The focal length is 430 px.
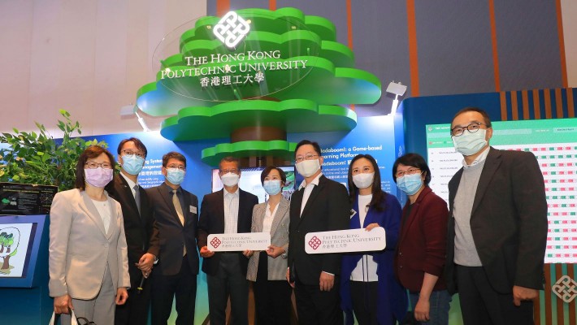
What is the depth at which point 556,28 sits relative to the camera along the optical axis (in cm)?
577

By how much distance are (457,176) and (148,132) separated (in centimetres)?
452

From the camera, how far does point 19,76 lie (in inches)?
280

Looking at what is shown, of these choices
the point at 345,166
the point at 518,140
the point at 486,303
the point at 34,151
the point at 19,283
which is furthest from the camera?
the point at 345,166

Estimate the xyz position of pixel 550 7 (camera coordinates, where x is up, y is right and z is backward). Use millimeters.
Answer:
(2115, 3580, -5824)

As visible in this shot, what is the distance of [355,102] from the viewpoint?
17.9 ft

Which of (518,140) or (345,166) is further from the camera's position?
(345,166)

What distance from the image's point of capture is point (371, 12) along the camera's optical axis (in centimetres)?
612

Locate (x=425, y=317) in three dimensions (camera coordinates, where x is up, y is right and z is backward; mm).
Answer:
(-947, 837, -2607)

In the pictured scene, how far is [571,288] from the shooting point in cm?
385

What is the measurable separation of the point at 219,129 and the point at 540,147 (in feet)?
11.3

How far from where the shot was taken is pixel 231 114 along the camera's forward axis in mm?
4414

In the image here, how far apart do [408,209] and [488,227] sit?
67 centimetres

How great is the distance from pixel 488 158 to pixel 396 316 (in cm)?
119

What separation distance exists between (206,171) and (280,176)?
232 centimetres

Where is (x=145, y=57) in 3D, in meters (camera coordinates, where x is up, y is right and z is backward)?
(1.65, -2.23, -6.67)

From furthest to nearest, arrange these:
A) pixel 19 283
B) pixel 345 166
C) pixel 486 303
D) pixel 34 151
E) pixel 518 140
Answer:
pixel 345 166, pixel 518 140, pixel 34 151, pixel 19 283, pixel 486 303

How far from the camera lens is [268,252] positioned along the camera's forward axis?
3225mm

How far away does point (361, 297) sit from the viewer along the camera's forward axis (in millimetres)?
2887

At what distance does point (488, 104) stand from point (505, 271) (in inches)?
97.0

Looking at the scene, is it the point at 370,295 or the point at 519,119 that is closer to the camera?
the point at 370,295

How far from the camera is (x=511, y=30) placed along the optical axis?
5.81m
